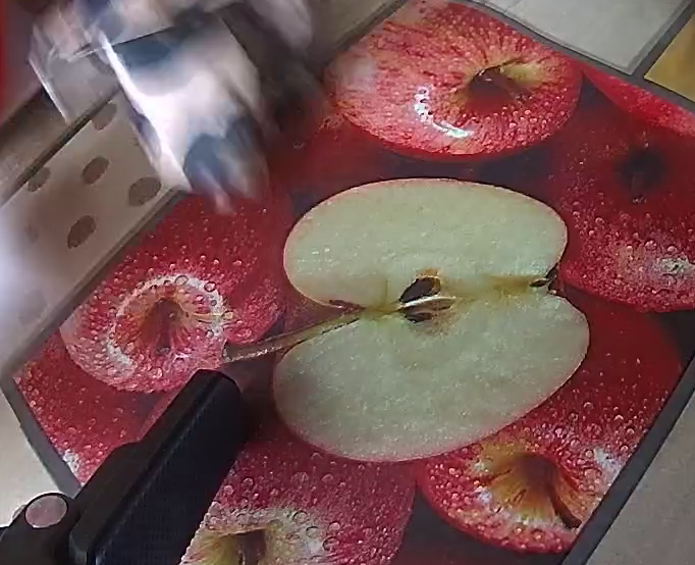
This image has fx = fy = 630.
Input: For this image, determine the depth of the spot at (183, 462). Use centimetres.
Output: around 10 cm
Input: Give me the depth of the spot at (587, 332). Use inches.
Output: around 4 in
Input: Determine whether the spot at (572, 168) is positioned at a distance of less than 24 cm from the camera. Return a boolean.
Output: true
